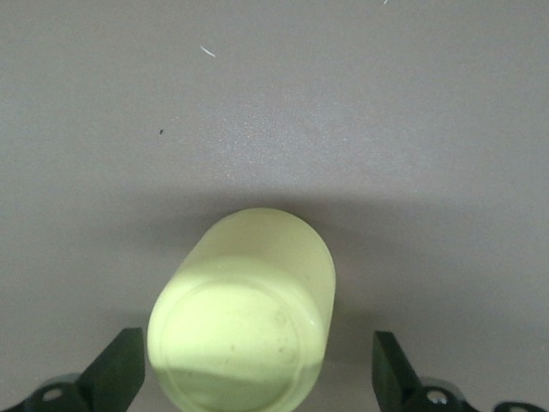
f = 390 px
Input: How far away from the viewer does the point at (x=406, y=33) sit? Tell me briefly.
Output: Close to 190 millimetres.
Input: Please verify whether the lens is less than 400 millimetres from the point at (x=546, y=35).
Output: yep
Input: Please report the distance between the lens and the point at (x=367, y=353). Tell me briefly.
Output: That's 200 millimetres.
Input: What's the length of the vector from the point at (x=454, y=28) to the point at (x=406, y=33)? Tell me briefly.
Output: Roughly 24 millimetres in a straight line.
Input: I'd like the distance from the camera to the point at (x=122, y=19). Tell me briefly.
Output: Depth: 200 millimetres.
